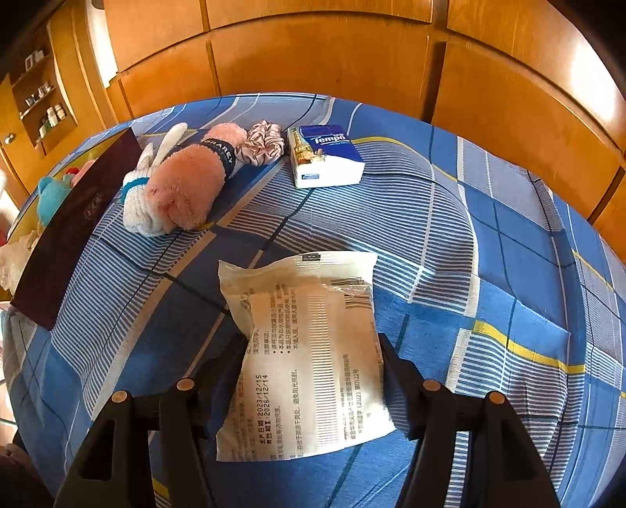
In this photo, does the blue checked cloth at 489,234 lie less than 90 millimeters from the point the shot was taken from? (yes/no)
no
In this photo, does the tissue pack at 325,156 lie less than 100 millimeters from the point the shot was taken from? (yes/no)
no
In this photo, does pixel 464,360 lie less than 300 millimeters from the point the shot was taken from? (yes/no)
yes
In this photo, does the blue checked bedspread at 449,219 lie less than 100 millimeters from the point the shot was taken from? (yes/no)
no
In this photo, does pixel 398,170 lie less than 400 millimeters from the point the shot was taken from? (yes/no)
yes
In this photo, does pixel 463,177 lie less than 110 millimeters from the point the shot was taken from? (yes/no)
no
